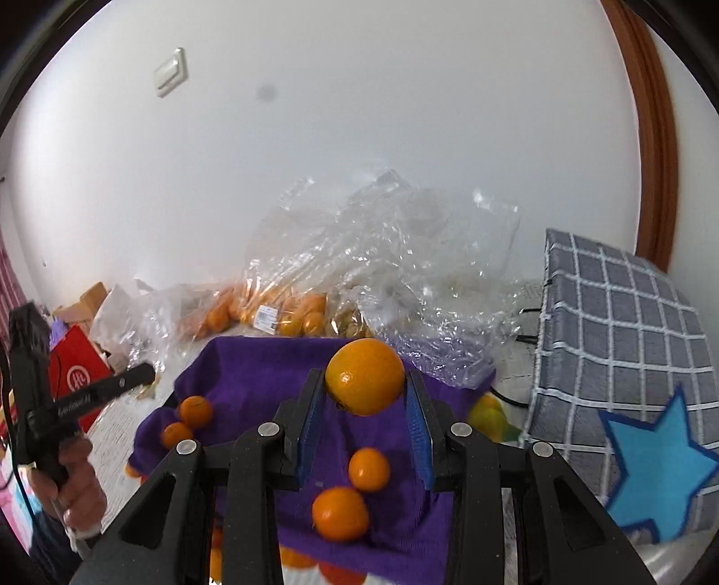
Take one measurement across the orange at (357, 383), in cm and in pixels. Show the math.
True size ≈ 3.3 cm
Endpoints: (339, 402), (392, 349)
Apparent size = √((392 - 339)² + (402 - 349)²) = 75 px
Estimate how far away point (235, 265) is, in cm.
51.1
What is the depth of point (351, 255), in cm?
36.3
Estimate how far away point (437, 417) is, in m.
0.083
